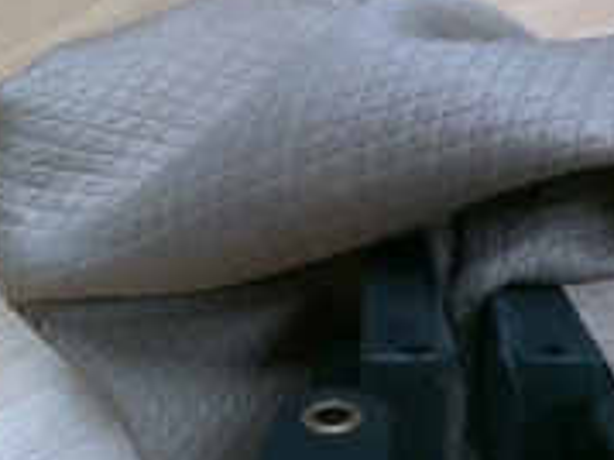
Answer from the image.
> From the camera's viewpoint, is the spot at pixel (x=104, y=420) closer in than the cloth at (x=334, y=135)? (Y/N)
N
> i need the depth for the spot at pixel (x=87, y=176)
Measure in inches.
about 4.1 in
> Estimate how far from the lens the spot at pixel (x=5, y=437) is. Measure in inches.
about 4.9 in
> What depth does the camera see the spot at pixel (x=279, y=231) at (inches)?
about 3.5 in
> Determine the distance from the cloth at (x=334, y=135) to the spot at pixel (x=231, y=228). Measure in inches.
about 0.7 in
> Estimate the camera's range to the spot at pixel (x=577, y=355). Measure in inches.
about 2.9 in
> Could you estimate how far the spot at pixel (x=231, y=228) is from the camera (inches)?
about 3.6 in
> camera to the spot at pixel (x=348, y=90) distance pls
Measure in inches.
about 3.4 in
